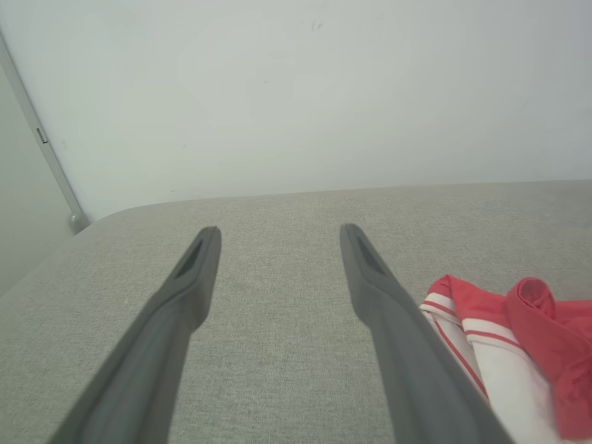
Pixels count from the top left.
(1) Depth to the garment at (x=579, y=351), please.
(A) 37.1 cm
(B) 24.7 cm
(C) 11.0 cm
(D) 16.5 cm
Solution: D
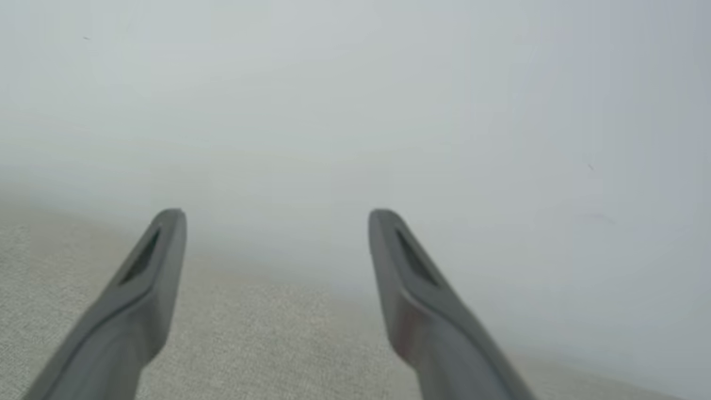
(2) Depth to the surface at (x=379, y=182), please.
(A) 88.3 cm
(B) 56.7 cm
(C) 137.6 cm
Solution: B
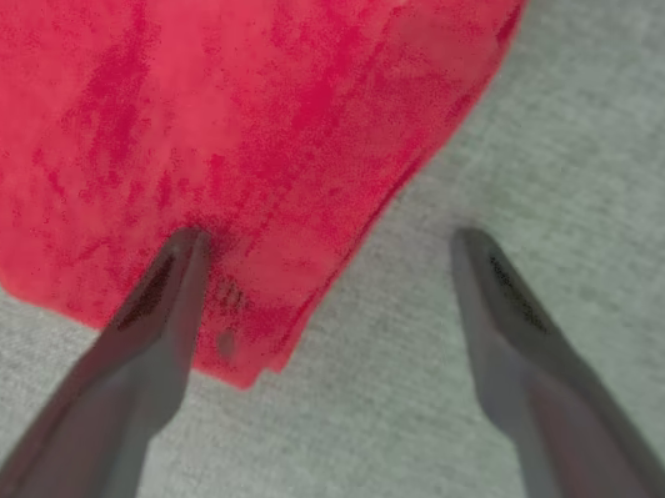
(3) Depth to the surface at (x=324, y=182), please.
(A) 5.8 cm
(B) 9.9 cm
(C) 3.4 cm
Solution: B
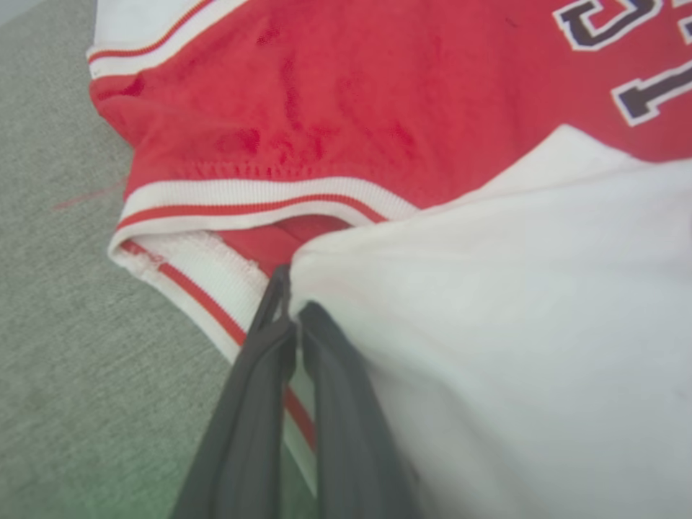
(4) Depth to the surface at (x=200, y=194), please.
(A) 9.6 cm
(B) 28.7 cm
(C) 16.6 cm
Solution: A
